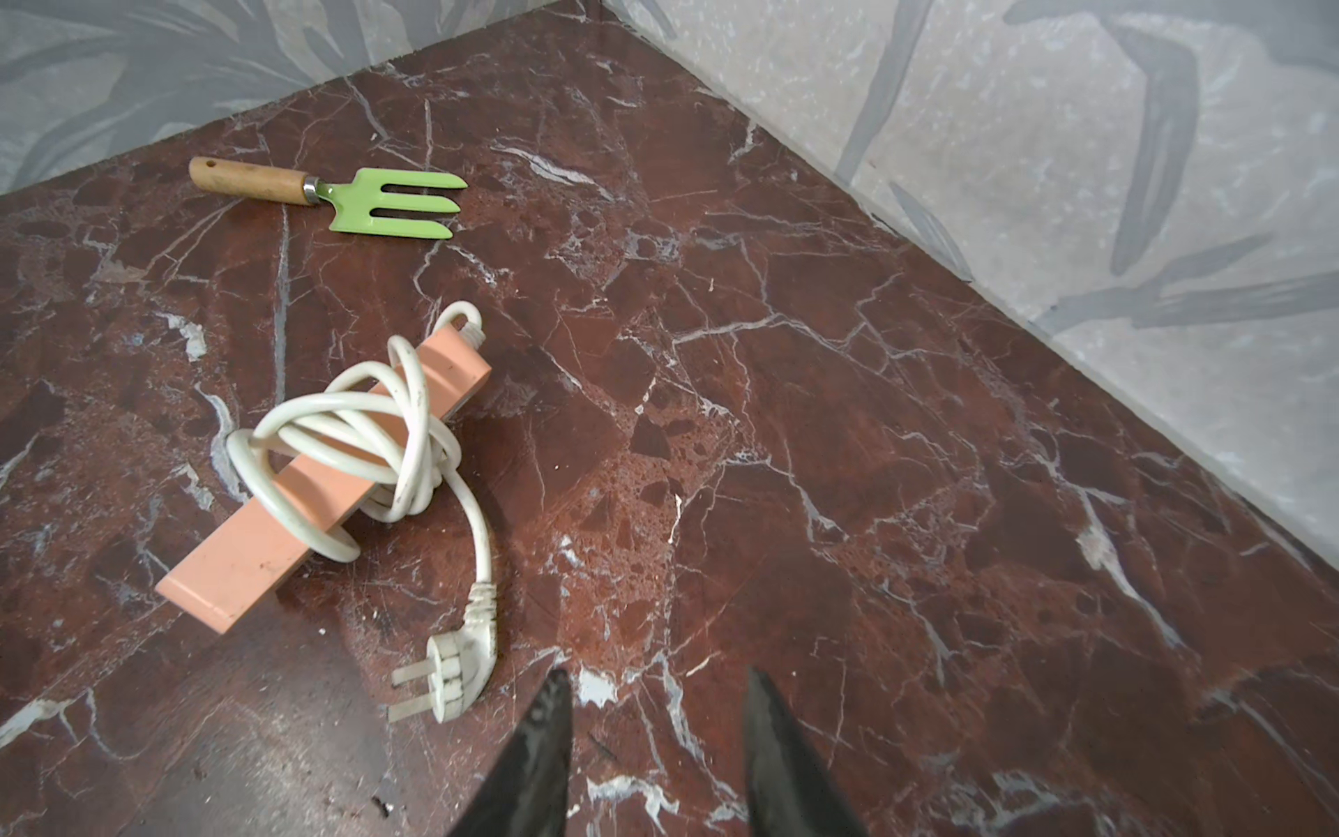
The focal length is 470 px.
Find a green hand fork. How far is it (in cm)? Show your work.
Position in the image: (220, 176)
Opposite edges: (202, 189), (458, 207)
Size in the image = √((458 - 202)² + (207 - 189)²) = 257 px
True size ≈ 18.8 cm
Distance from the camera = focal length × true size / size in the image = 470 × 18.8 / 257 = 34.4 cm
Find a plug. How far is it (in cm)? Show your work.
Position in the image: (462, 652)
Opposite edges: (427, 640), (482, 690)
Size in the image = √((482 - 427)² + (690 - 640)²) = 74 px
True size ≈ 3.4 cm
Distance from the camera = focal length × true size / size in the image = 470 × 3.4 / 74 = 21.6 cm
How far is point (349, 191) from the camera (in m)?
0.372
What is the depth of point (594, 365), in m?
0.316
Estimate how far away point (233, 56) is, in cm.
42.6
